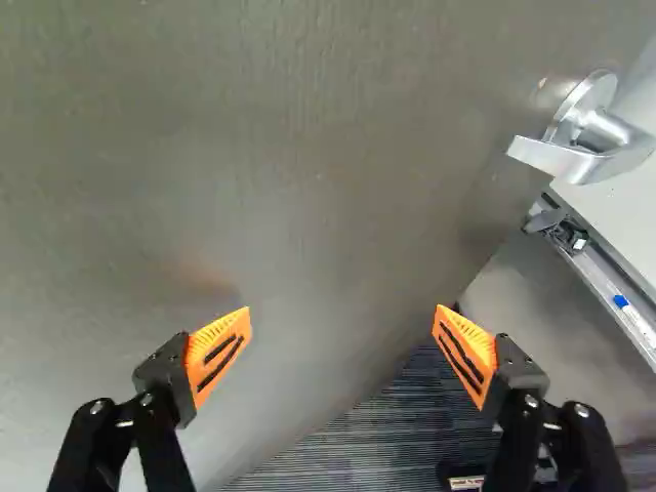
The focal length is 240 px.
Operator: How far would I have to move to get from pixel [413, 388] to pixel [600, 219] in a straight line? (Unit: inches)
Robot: 31.7
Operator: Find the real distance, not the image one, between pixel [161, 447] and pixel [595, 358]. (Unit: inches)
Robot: 38.4
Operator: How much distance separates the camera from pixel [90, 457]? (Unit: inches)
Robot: 3.2
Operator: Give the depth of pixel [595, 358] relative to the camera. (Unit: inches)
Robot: 25.5
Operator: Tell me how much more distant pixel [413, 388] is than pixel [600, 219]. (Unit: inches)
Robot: 15.7
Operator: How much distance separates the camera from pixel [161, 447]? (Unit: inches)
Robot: 3.4
